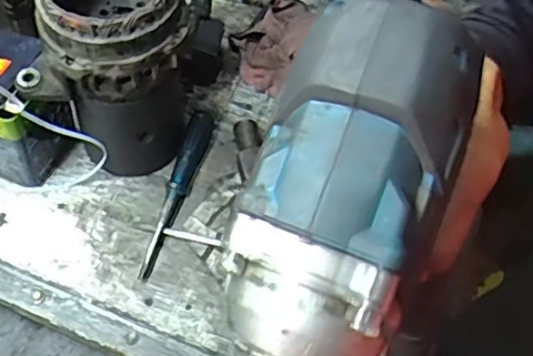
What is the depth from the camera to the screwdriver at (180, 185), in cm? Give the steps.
Opposite edges: (204, 110), (145, 281)
Physical size across the line of sight ≈ 18.8 cm
Apparent size = √((204 − 145)² + (281 − 110)²) = 181 px
Focal length ≈ 640 px
Depth = focal length × physical size / apparent size = 640 × 18.8 / 181 = 66.5 cm
